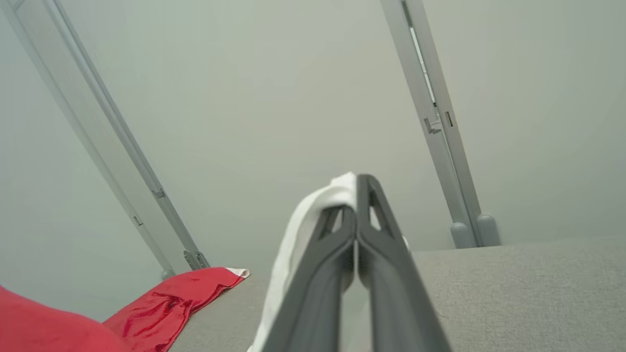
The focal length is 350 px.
How much distance separates the camera from pixel [447, 260]?
a) 8 inches
b) 16 inches
c) 6 inches
d) 11 inches

b)

Out of pixel [327, 114] and pixel [238, 338], which is closer in?
a) pixel [327, 114]
b) pixel [238, 338]

b)

checking depth order, pixel [581, 23] or pixel [491, 343] nearer the camera?
a) pixel [581, 23]
b) pixel [491, 343]

b)

Say the depth of pixel [513, 268].
a) 14 inches
b) 26 inches

a)

